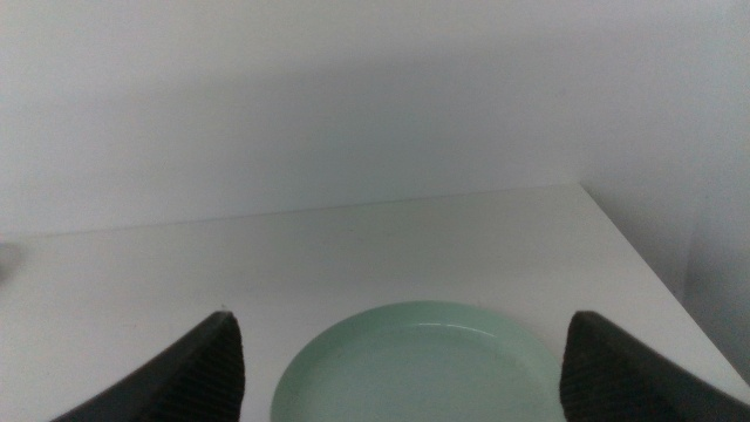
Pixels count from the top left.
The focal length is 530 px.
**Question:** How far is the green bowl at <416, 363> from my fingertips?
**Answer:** approximately 273 mm

